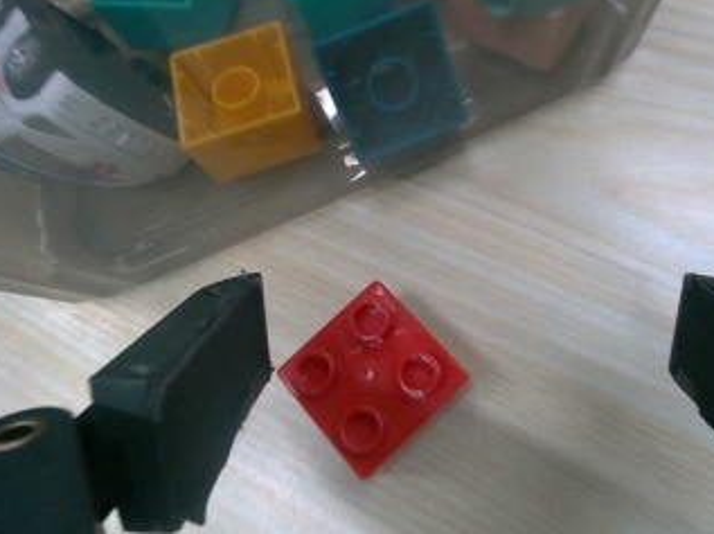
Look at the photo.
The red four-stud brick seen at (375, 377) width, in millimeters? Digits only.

31

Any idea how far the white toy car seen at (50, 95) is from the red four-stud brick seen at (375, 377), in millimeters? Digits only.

96

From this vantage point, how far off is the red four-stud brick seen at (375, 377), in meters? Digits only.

0.107

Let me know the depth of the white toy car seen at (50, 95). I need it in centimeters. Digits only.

10.8

